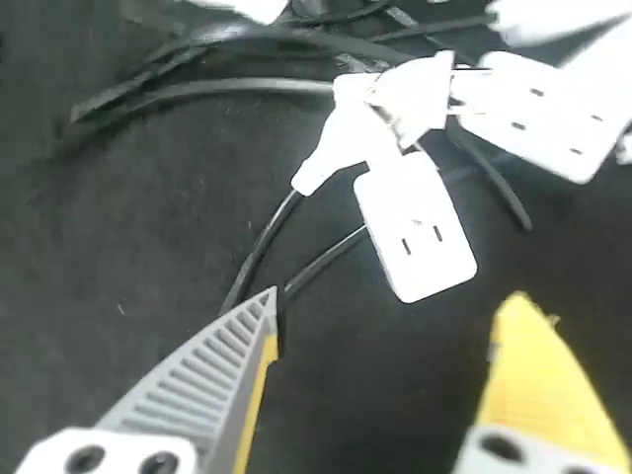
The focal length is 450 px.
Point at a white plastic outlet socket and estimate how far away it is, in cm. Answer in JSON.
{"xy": [560, 123], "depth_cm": 16.4}
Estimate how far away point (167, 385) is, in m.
0.09
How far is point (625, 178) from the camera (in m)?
0.20
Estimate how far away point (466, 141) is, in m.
0.19
